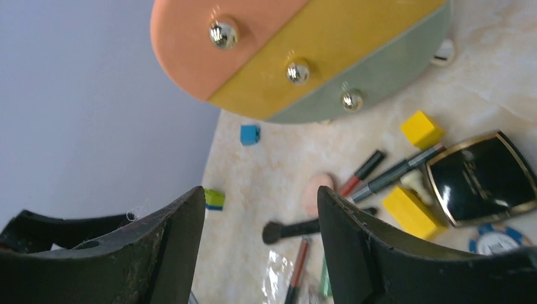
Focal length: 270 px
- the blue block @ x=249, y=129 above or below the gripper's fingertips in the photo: Above.
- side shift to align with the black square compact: Right by 17 cm.
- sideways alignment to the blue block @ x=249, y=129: Left by 3 cm.
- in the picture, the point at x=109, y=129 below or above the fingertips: Above.
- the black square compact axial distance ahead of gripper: 4 cm.
